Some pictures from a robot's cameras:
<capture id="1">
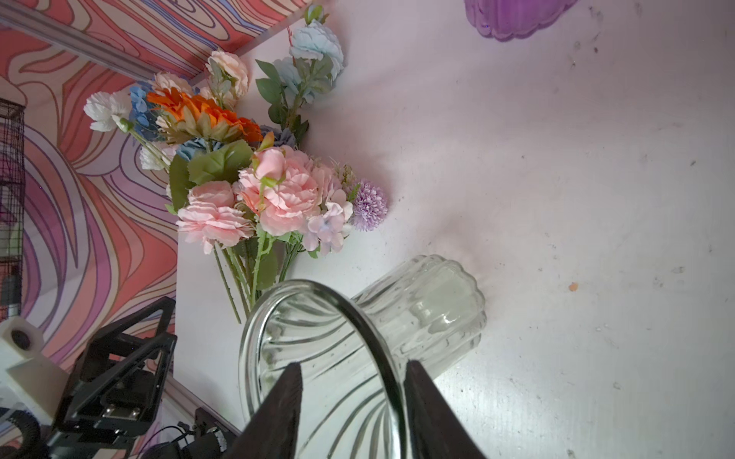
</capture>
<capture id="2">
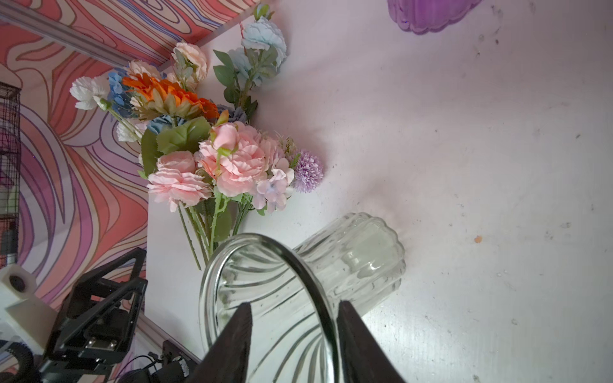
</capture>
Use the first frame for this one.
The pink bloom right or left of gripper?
left
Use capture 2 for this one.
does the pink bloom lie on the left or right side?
left
